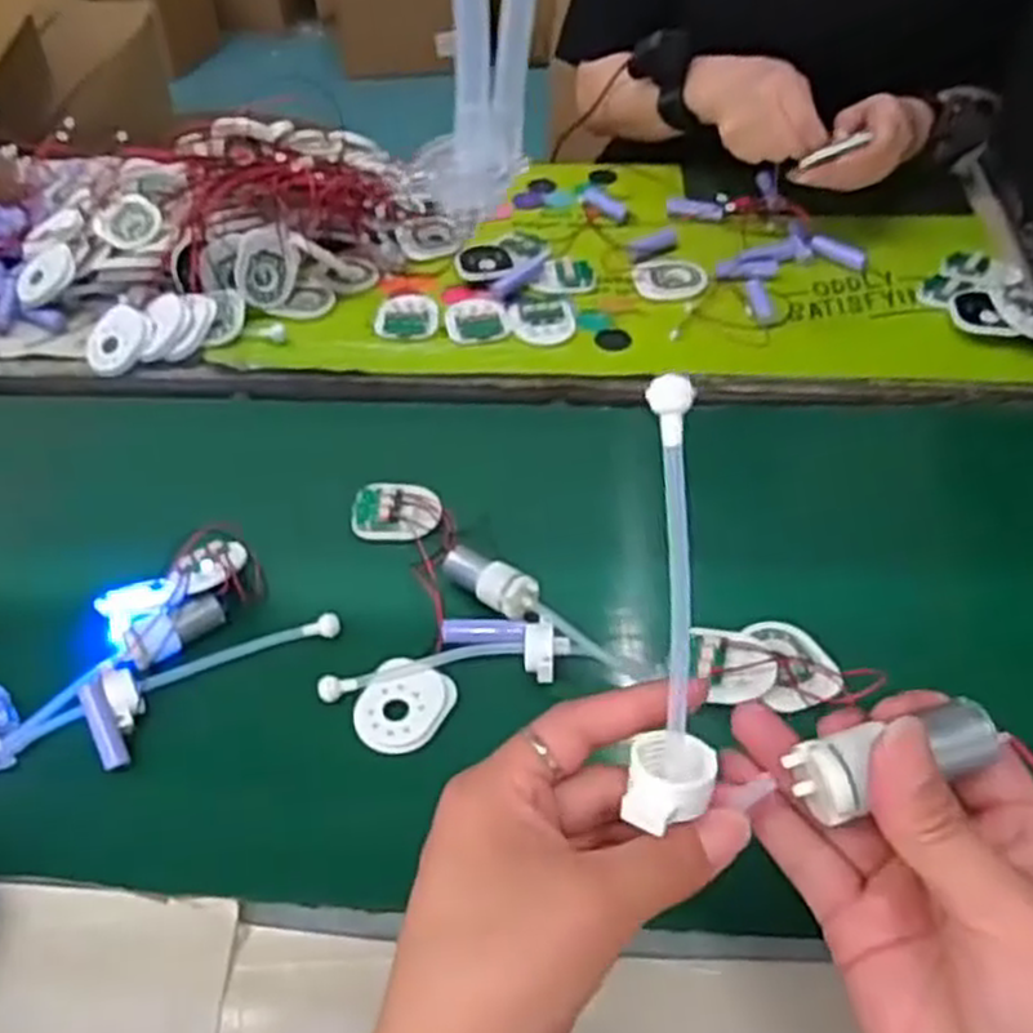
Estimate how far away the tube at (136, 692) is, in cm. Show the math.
Edge pixels: (111, 713), (335, 613)
Actual span ≈ 14.2 cm
Apparent span = √((335 − 111)² + (713 − 613)²) = 245 px
Focal length ≈ 960 px
Depth = focal length × actual span / apparent span = 960 × 14.2 / 245 = 55.6 cm
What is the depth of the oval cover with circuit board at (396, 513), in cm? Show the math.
Edge pixels: (351, 513), (444, 513)
Actual span ≈ 6.1 cm
Apparent span = 444 − 351 = 93 px
Depth = focal length × actual span / apparent span = 960 × 6.1 / 93 = 63.0 cm
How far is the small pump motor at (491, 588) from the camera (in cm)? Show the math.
Edge pixels: (443, 557), (539, 613)
Actual span ≈ 6.6 cm
Apparent span = √((539 − 443)² + (613 − 557)²) = 111 px
Depth = focal length × actual span / apparent span = 960 × 6.6 / 111 = 57.1 cm
